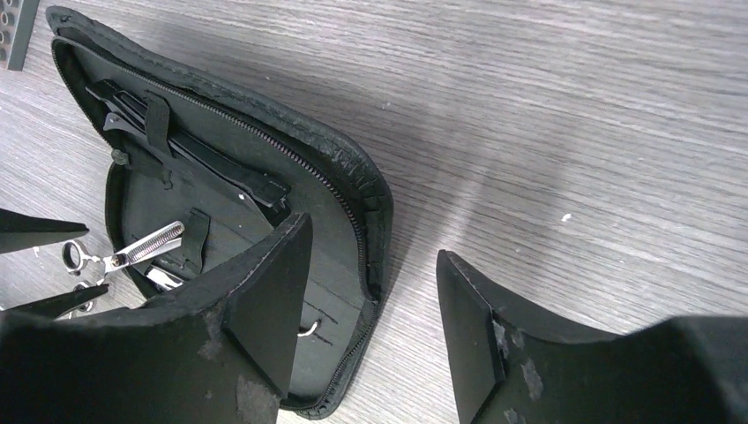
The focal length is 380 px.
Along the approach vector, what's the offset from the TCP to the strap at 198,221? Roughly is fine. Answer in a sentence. To be level with the strap at 198,221, the gripper must still advance 7 centimetres.
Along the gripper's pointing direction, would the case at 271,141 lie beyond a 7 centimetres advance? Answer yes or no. No.
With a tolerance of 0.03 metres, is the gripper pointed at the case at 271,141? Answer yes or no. No.
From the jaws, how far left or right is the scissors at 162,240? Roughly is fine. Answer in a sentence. In the left-right direction, the scissors at 162,240 is displaced from the claw by 14 centimetres left.
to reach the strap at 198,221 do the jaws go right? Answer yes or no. No.
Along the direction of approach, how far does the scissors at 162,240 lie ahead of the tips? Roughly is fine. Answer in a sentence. The along-axis distance from the fingertips to the scissors at 162,240 works out to 6 centimetres.
